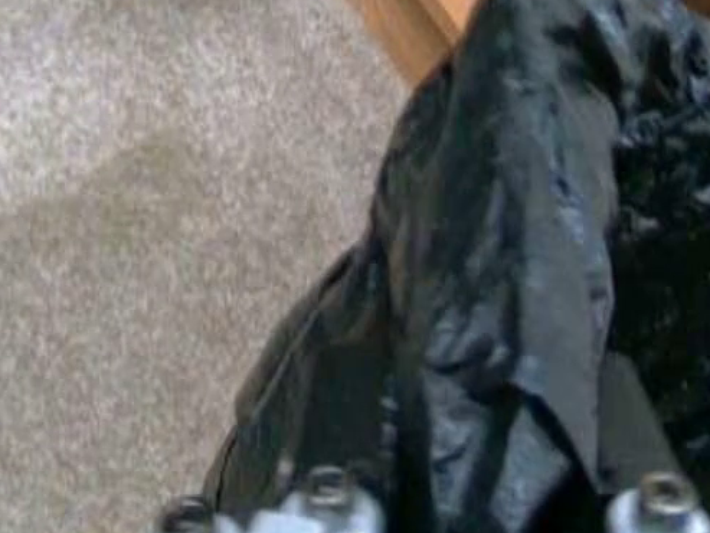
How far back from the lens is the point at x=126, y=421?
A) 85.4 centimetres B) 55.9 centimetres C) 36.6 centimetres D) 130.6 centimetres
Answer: C
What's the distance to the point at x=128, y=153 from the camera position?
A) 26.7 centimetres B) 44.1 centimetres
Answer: B
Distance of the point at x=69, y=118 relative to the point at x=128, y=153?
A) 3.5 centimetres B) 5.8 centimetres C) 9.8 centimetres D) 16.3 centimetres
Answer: A
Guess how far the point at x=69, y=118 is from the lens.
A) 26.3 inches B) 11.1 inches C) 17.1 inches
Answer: C
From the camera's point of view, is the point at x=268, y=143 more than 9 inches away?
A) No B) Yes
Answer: B
